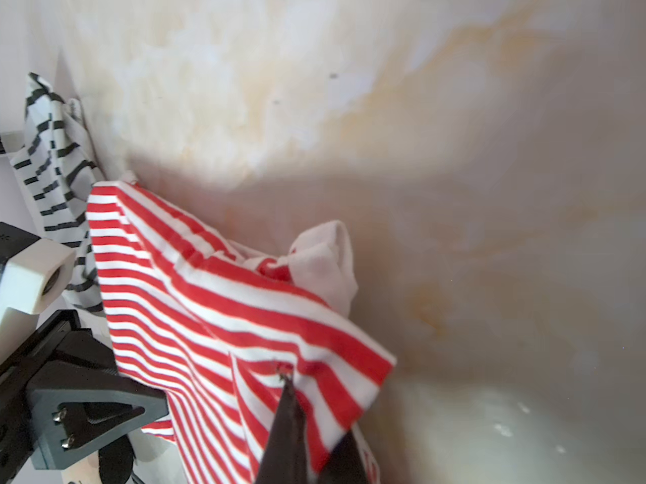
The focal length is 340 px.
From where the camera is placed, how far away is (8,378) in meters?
0.212

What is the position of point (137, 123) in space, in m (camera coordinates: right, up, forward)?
(-0.103, 0.062, 0.180)

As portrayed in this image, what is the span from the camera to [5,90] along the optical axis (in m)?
0.456

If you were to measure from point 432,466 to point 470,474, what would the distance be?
0.50 inches

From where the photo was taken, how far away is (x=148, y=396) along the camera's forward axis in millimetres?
230

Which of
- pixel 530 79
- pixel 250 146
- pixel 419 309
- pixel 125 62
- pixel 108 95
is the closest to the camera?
pixel 530 79

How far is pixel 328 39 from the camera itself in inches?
3.28

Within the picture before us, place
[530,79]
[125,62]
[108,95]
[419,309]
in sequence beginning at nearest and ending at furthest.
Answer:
[530,79] → [419,309] → [125,62] → [108,95]

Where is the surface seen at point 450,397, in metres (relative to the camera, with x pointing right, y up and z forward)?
(0.034, -0.038, 0.097)

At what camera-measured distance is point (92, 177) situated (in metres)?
0.239

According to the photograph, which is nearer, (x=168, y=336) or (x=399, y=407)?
(x=399, y=407)

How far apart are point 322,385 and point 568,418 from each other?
0.053 metres

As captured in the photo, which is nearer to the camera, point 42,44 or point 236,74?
point 236,74

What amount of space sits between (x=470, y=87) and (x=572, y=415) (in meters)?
0.067

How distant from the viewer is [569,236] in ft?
0.213

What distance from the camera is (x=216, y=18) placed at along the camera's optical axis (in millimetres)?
109

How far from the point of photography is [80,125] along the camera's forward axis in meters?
0.244

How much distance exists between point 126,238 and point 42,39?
214mm

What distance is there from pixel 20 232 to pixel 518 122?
10.34 inches

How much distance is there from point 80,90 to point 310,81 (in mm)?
229

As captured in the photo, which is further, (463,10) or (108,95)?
(108,95)

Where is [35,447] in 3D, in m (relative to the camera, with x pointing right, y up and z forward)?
(-0.189, -0.125, 0.230)

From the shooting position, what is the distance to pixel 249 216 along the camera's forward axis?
0.135 metres
